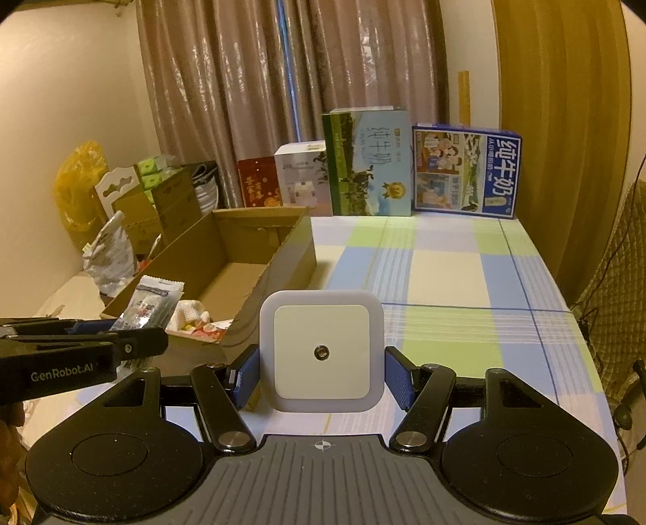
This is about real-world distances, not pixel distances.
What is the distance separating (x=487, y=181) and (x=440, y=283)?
351 millimetres

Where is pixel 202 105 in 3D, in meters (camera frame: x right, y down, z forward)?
(-0.725, -1.060, 1.524)

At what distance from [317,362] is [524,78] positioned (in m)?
0.881

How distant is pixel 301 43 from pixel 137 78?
122.3 centimetres

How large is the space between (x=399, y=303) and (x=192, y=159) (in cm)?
188.4

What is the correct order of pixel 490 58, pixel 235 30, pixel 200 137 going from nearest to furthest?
pixel 490 58
pixel 235 30
pixel 200 137

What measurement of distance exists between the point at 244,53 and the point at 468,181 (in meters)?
1.470

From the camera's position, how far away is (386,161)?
0.672 m

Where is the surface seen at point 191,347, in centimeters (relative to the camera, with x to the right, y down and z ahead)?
(-13.8, 7.2, 29.3)

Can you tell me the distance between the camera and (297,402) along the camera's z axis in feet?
0.425

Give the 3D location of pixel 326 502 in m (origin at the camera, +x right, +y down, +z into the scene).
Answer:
(0.001, 0.037, 0.040)

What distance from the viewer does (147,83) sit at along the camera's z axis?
1.479 metres

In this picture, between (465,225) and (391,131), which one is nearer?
(391,131)

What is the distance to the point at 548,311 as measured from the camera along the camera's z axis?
413 millimetres

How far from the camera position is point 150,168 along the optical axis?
1341mm

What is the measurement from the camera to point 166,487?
39 mm

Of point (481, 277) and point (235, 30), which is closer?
point (481, 277)

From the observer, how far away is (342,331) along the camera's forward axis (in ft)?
0.447

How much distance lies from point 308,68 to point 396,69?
1.503 ft

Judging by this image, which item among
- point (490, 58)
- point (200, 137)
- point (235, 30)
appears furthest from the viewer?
point (200, 137)

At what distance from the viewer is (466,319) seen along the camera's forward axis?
439mm

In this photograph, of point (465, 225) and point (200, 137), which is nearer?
point (465, 225)

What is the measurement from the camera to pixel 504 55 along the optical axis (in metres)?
0.515
